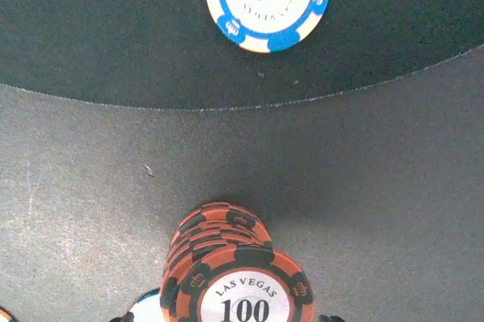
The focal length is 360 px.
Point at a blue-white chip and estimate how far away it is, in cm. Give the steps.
Location: (268, 16)
Endpoints: (213, 21), (320, 21)
Apparent size = 320 - 213 = 107 px
Real size ≈ 3.4 cm
Distance = focal length · real size / apparent size = 360 · 3.4 / 107 = 11.4 cm
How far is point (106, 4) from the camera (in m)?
0.116
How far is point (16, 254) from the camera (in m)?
0.145
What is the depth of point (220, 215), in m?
0.130
